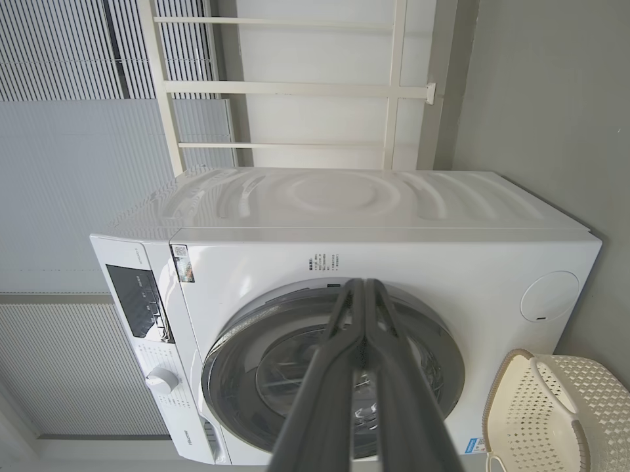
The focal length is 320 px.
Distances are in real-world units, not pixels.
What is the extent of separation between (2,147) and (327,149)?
1169mm

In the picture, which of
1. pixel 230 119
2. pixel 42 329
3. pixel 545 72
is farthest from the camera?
pixel 42 329

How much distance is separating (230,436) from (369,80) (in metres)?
1.061

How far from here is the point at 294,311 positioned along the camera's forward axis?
1.569ft

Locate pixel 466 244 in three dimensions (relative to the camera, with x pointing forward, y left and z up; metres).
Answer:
(0.448, -0.220, -0.012)

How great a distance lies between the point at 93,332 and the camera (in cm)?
159.9

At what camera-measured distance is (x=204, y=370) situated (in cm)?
54.4

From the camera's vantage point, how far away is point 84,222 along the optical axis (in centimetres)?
134.9

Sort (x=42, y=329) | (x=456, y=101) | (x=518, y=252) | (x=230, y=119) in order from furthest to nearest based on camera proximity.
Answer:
(x=42, y=329) > (x=230, y=119) > (x=456, y=101) > (x=518, y=252)

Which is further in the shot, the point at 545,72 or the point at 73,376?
the point at 73,376

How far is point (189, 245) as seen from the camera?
0.481 meters

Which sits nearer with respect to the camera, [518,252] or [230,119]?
[518,252]

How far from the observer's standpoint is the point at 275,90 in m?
1.009

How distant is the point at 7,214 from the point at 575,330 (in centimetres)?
187.7

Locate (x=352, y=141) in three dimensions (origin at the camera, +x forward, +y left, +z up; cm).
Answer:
(110.5, -13.1, 32.7)

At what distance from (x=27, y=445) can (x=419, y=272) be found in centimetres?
248.9

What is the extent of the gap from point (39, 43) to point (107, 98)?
256 millimetres

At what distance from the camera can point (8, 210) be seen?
1350mm

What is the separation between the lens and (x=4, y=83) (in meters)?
1.146

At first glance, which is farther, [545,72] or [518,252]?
[545,72]

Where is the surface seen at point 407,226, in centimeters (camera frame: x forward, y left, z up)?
(49.2, -14.5, 1.5)

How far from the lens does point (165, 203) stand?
601 mm

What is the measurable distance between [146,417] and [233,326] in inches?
69.43
